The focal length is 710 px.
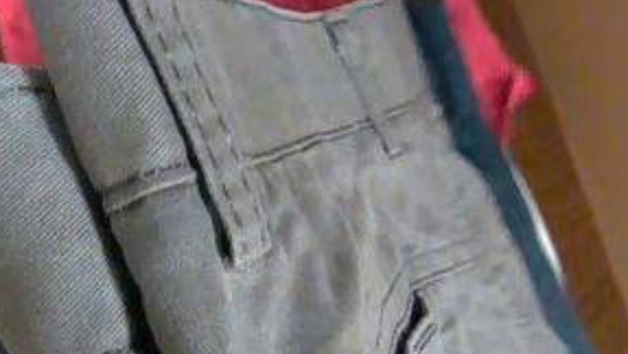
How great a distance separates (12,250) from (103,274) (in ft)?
0.041

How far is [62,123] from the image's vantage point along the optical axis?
99 mm

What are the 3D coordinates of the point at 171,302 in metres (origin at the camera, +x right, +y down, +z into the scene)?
(-0.020, 0.017, 0.095)

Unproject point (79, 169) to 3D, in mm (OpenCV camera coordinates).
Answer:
(-33, -1, 98)

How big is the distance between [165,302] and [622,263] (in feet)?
1.397

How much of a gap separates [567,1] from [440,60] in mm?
162

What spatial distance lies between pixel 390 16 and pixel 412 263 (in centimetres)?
11.3

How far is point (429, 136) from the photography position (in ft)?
1.025

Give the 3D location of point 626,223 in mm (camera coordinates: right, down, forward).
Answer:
(189, 30, 456)

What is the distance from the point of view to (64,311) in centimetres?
9.0

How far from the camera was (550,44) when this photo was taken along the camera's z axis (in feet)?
1.517

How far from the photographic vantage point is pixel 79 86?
9.9 cm

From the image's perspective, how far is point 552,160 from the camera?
1.496ft

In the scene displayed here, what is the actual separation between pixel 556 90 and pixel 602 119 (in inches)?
1.28

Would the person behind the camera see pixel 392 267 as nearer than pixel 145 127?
No

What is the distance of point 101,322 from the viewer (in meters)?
0.092

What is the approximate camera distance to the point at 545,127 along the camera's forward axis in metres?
0.460

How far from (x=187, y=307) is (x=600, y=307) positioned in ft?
1.334

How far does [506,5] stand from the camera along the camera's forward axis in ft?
1.528
